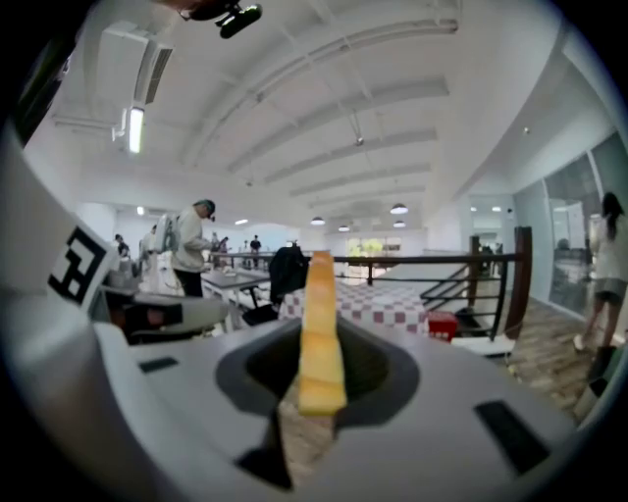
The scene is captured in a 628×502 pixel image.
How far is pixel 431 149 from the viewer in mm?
2903

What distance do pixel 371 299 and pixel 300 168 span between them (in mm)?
4470

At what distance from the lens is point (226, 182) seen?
4.39m

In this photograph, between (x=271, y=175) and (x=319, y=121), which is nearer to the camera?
(x=319, y=121)

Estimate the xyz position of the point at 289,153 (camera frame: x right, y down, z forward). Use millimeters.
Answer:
(-779, -2589, 3660)

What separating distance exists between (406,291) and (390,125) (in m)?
3.39

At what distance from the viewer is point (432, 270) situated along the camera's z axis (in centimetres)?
224.7

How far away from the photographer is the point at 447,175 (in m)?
2.49

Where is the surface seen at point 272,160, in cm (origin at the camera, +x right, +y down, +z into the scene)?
(-135.1, -255.5, 389.5)

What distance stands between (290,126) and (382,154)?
252.4cm

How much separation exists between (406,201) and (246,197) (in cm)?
637.2

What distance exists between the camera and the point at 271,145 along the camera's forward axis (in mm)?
2943

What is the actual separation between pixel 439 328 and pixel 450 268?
1.88m

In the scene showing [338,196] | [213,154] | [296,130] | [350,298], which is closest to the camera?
[350,298]

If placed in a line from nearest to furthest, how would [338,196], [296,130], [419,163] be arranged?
[296,130]
[419,163]
[338,196]

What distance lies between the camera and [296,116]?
2.29 meters

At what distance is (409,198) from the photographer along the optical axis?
5.42m

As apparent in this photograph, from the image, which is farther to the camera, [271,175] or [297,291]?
[271,175]

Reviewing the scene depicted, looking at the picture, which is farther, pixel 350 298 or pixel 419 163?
pixel 419 163

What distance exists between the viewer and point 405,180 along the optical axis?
4.52 m

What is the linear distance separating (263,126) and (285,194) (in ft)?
12.03

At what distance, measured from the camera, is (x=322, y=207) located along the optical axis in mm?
6783

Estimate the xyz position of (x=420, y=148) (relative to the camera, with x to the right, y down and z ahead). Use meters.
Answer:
(2.677, -2.572, 2.977)
